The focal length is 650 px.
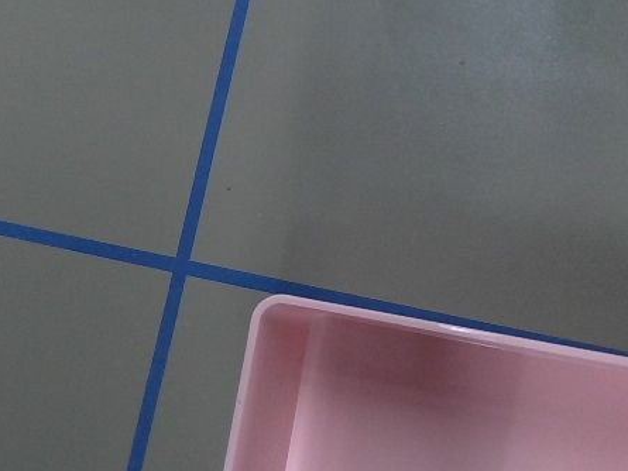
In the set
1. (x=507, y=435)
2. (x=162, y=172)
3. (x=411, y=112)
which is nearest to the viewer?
(x=507, y=435)

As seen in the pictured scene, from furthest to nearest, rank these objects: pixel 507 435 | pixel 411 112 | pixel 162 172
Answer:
pixel 162 172 → pixel 411 112 → pixel 507 435

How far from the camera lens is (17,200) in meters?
0.47

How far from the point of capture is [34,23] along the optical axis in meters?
0.48

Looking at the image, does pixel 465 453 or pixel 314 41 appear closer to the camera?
pixel 465 453

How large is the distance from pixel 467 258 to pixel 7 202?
1.058 ft

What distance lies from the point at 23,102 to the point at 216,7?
0.16 m

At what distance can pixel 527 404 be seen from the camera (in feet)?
1.28

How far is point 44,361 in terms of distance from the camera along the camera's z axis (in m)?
0.45

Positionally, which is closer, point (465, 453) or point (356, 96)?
point (465, 453)

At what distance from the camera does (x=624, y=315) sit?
0.39 m

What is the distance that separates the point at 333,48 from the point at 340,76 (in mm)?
20

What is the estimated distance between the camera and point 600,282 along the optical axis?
390 millimetres

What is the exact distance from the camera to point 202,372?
43.2cm

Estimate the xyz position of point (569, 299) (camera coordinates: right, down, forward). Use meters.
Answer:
(0.155, 0.039, 0.393)

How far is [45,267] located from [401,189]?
0.25m

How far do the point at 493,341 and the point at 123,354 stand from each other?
0.26 m

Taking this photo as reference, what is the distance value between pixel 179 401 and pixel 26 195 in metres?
0.18

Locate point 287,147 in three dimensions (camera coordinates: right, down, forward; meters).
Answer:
(-0.018, -0.059, 0.435)

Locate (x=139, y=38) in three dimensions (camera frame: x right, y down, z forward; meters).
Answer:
(-0.124, -0.139, 0.463)

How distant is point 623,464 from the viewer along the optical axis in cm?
37.6

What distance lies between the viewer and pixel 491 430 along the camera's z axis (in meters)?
0.39

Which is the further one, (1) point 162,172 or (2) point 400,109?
(1) point 162,172
